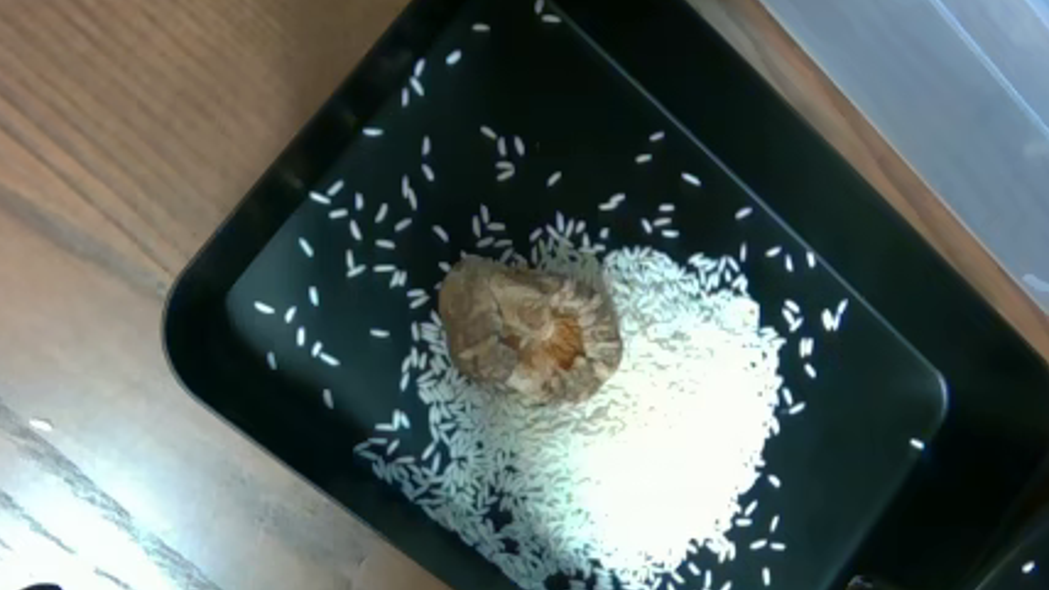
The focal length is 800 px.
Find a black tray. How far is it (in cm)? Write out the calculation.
Position in the image: (584, 79)
Edge pixels: (328, 104), (951, 588)
Span in the image = sqrt((951 - 328)^2 + (588 - 104)^2) = 789 px
Real span ≈ 28.9 cm
Depth = focal length * real span / span in the image = 800 * 28.9 / 789 = 29.3 cm
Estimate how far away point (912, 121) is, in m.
0.29
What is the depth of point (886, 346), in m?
0.32
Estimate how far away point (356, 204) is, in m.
0.27
